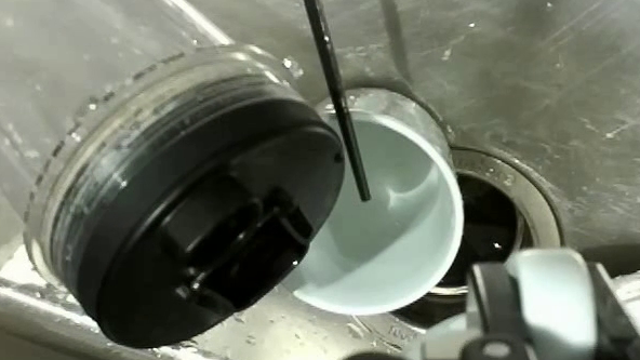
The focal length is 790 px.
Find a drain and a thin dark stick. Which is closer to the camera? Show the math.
Drain: pixel (511, 224), depth ≈ 38.8 cm
Thin dark stick: pixel (315, 18), depth ≈ 28.0 cm
Compare the depths: 28.0 < 38.8
Answer: thin dark stick
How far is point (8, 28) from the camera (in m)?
0.242
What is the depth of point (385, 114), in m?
0.306
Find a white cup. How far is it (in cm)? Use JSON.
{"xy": [382, 251], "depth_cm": 35.1}
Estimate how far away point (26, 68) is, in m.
0.236
